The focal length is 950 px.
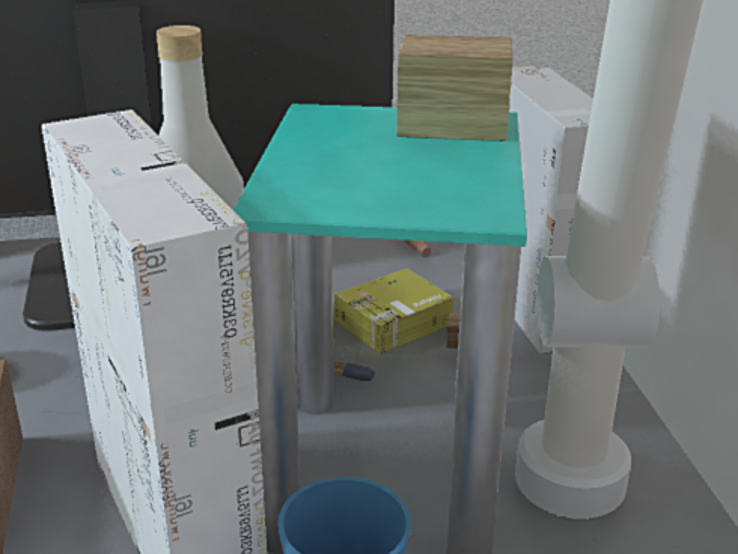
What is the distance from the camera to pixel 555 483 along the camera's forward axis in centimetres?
65.3

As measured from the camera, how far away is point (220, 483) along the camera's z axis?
20.48 inches

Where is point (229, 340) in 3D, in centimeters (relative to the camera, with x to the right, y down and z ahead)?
(-7.1, 3.3, 48.2)

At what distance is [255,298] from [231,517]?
0.12 meters

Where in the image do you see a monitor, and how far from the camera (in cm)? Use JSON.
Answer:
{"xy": [70, 2], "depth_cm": 81.5}

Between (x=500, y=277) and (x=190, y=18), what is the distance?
18.28 inches

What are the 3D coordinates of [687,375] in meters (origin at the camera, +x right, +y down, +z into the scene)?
(0.345, 0.107, 1.047)

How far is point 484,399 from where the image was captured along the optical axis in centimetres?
55.4

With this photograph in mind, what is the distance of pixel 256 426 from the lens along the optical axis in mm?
515

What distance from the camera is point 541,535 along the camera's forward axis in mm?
652

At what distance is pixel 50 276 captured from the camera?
0.94 meters

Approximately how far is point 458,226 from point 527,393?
32.8cm

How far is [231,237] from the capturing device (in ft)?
1.50

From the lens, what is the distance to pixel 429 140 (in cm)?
61.3
